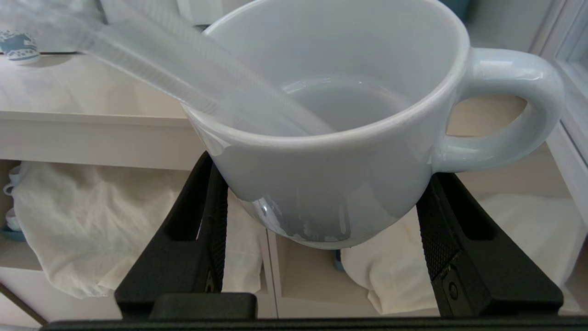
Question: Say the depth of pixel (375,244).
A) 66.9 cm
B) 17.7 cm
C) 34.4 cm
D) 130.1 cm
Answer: A

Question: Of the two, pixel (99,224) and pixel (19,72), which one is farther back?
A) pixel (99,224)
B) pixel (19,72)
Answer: A

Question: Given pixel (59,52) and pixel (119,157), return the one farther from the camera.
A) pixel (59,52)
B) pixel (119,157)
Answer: A

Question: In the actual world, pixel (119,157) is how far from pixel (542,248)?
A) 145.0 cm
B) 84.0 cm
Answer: B

